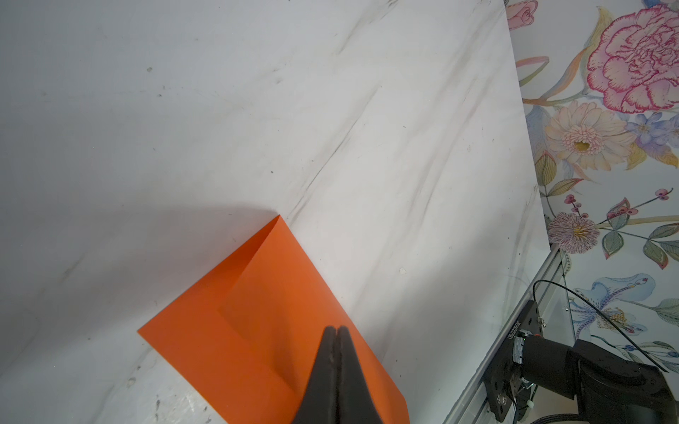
far object the spot at (x=483, y=372) vs the spot at (x=143, y=259): the spot at (x=483, y=372)
far object the spot at (x=94, y=94) vs the spot at (x=285, y=60): the spot at (x=285, y=60)
the spot at (x=260, y=243) camera distance: 16.0 cm
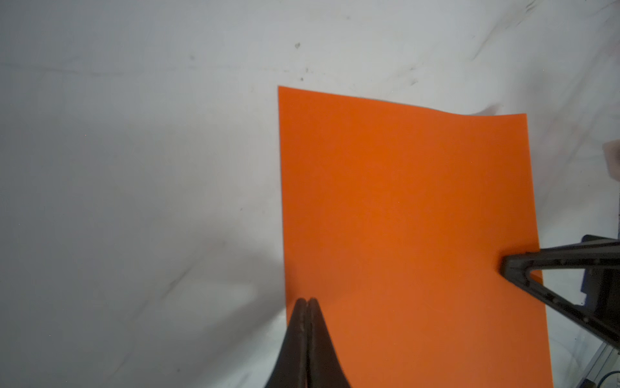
far object the spot at (x=171, y=147) vs the spot at (x=359, y=140): the spot at (x=359, y=140)
far object the spot at (x=187, y=112) vs the spot at (x=437, y=264): the spot at (x=437, y=264)
the spot at (x=415, y=189) camera distance: 13.2 cm
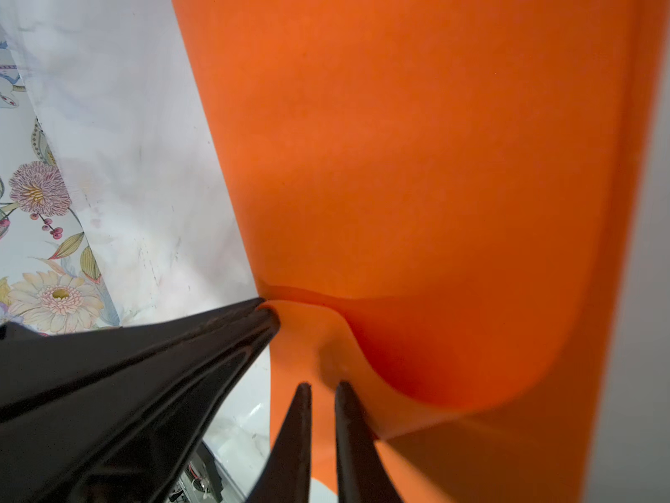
far object the spot at (x=356, y=297) vs the spot at (x=174, y=253): the spot at (x=174, y=253)
far object the spot at (x=194, y=110) vs the spot at (x=369, y=460): the spot at (x=194, y=110)
the spot at (x=405, y=422) camera distance: 8.0 cm
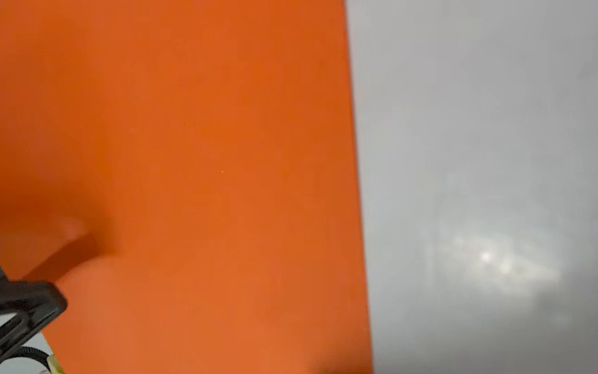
far object the spot at (x=277, y=275) vs the spot at (x=71, y=184): the spot at (x=71, y=184)
far object the spot at (x=105, y=143) vs the spot at (x=304, y=113): the spot at (x=105, y=143)
the spot at (x=558, y=34) camera distance: 4.2 cm
